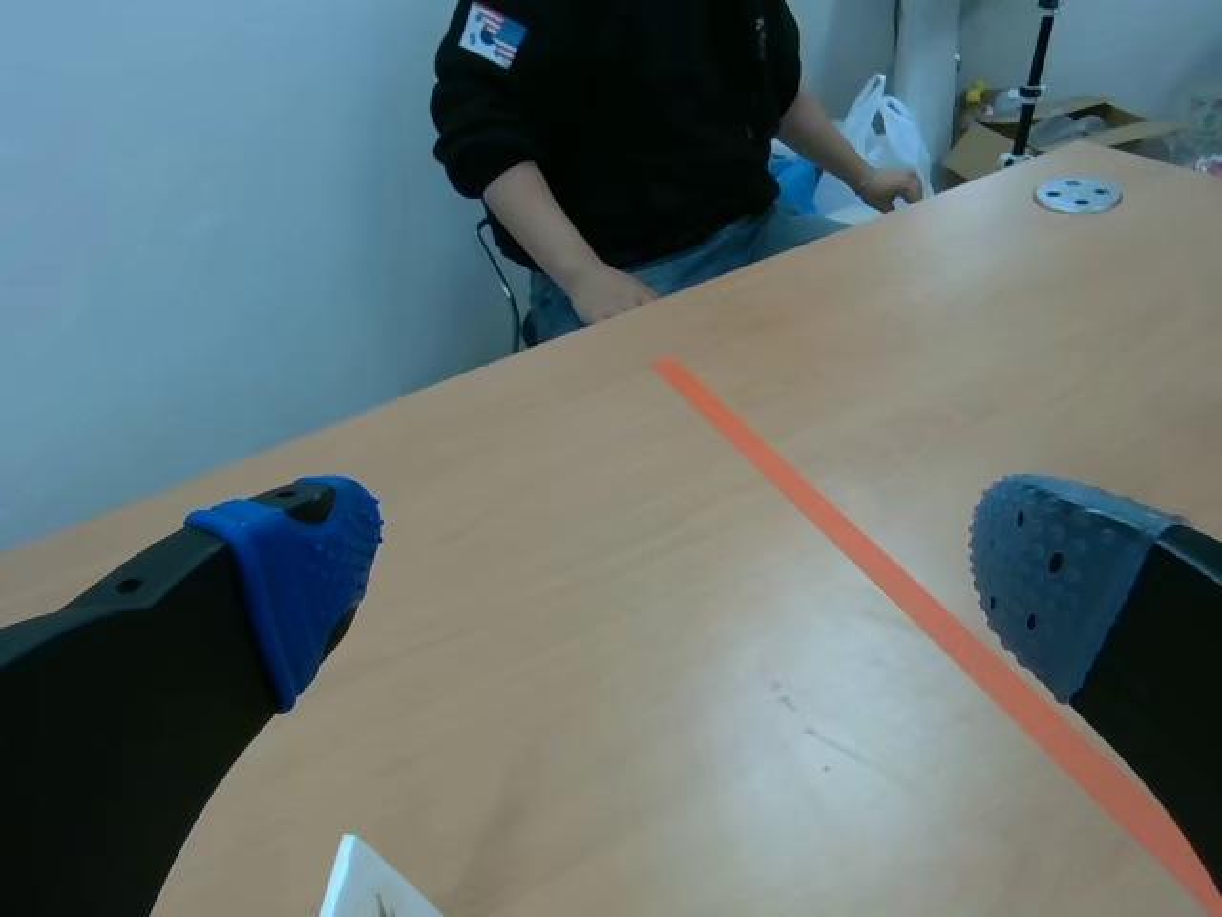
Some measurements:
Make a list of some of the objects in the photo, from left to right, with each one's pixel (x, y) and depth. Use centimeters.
metal chair: [524, 335]; 112.2 cm
blue plastic bag: [797, 178]; 200.8 cm
white plastic bag: [879, 125]; 199.1 cm
cardboard box: [978, 153]; 215.5 cm
black tripod: [1032, 92]; 157.5 cm
orange tape strip: [1131, 807]; 32.1 cm

